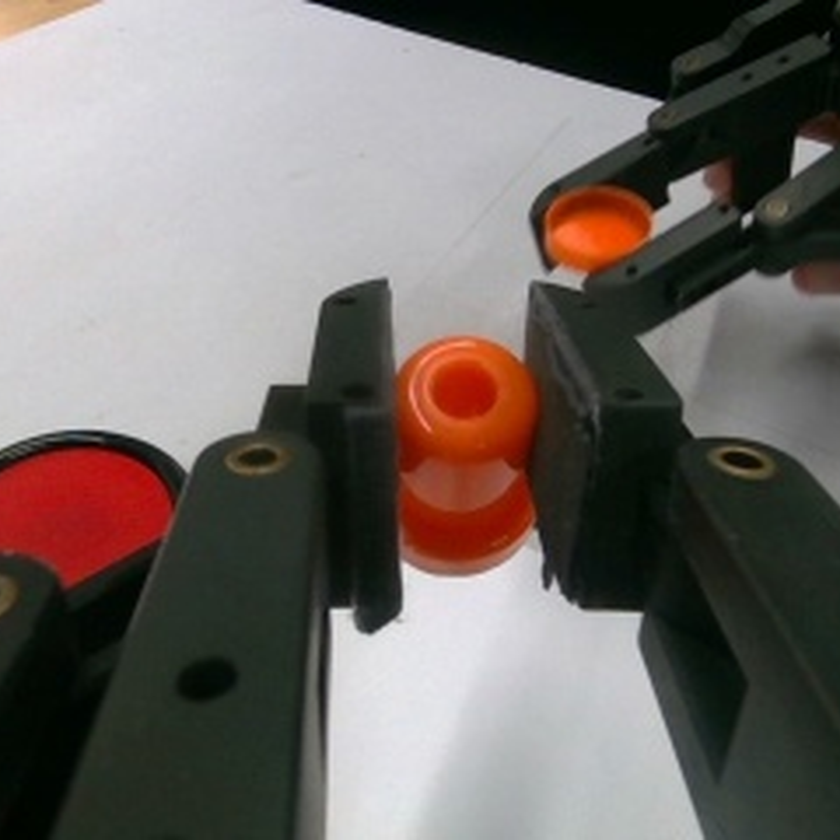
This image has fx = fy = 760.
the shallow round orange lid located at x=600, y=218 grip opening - 27 mm
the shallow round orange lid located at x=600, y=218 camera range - 199 mm
